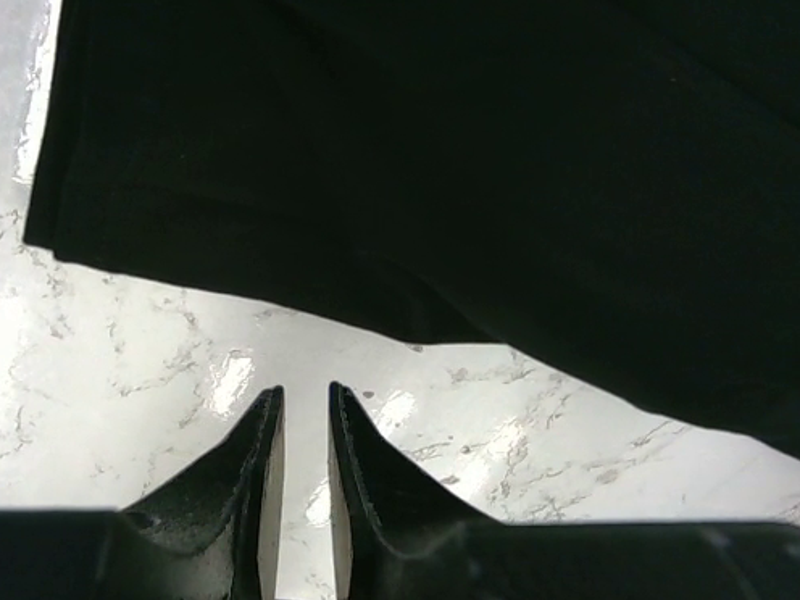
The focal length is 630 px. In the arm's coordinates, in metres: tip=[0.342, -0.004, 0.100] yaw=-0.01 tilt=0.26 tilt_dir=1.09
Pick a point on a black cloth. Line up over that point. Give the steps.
Black cloth: pixel (529, 141)
Spot straight below the gripper: (276, 230)
Error right in the image: about 0.085 m
Error up in the image: about 0.027 m
Image right, in the arm's axes = (cos(yaw), sin(yaw)) = (cos(-0.01), sin(-0.01)) = (1.000, -0.010)
Image up, in the arm's axes = (-sin(yaw), cos(yaw)) = (0.010, 1.000)
Move = error right * image right + error up * image up = 0.085 * (1.000, -0.010) + 0.027 * (0.010, 1.000) = (0.085, 0.026) m
New position = tip + move = (0.342, -0.004) + (0.085, 0.026) = (0.427, 0.022) m
Length of the move = sqrt(0.085^2 + 0.026^2) = 0.089 m
Lined up already (within 0.02 m)? 0.089 >= 0.02, so no
